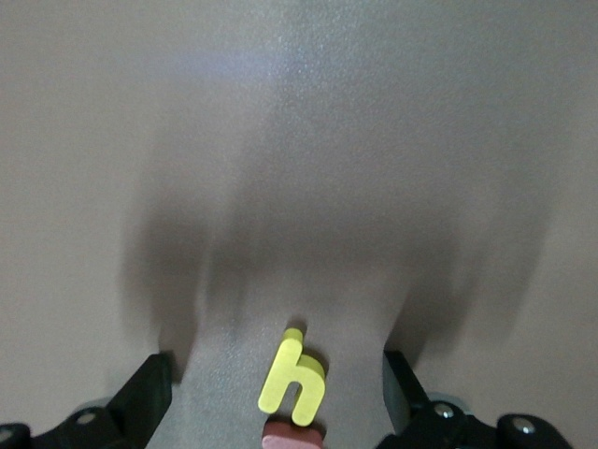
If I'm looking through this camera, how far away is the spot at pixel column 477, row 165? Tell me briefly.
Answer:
It's roughly 5.1 inches from the lens.
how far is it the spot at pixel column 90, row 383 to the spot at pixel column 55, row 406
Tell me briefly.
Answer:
Approximately 0.8 inches.
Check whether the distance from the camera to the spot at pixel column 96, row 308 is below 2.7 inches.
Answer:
no
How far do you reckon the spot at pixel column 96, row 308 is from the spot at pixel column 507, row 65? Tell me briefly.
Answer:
I'd say 7.1 inches.
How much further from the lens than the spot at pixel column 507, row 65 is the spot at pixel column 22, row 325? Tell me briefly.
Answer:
The spot at pixel column 22, row 325 is 1.0 inches farther back.
